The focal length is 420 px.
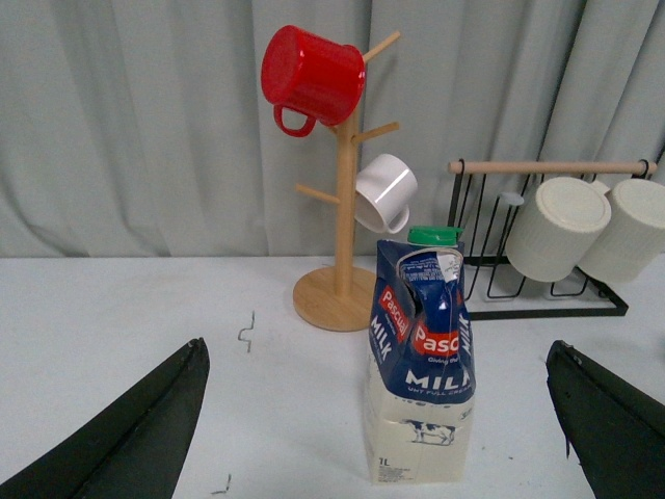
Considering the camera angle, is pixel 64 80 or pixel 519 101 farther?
pixel 519 101

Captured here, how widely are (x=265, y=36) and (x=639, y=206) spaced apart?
0.424m

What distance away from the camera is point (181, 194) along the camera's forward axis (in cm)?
53.3

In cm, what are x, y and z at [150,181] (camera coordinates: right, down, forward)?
(-22.9, -9.3, 51.9)

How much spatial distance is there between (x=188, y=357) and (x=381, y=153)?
1.507 ft

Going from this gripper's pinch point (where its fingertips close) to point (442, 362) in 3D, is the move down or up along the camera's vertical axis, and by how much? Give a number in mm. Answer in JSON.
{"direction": "down", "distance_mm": 39}

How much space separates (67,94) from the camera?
454 mm

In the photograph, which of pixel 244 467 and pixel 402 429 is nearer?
pixel 402 429

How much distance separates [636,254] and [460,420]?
1.021 feet

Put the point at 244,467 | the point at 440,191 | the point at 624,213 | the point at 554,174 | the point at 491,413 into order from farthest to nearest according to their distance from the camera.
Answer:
the point at 440,191, the point at 554,174, the point at 624,213, the point at 491,413, the point at 244,467

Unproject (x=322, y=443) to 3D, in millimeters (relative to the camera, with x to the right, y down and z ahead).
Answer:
(-8, 163, 359)

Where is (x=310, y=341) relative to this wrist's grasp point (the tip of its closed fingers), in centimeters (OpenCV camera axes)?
(-3.4, 7.6, 36.7)

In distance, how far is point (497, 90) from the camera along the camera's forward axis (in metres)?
0.492

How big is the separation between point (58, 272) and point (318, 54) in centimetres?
47.9

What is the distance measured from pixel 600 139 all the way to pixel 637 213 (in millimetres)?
149

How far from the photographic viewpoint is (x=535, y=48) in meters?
0.456

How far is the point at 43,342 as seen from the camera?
0.458 m

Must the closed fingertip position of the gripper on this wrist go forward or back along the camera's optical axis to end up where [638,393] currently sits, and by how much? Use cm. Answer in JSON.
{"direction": "back", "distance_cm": 2.2}

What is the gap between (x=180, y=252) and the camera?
0.601 meters

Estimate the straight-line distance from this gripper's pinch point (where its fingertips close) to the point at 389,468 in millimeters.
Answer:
256

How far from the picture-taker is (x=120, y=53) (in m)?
0.441

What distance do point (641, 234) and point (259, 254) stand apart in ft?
1.525

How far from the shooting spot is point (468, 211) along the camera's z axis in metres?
0.558

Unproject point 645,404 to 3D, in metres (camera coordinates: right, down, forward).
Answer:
(0.058, 0.028, 0.076)

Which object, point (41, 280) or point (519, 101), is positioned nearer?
point (519, 101)

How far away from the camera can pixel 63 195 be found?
52.9 centimetres

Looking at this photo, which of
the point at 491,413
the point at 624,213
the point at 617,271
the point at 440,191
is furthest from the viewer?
the point at 440,191
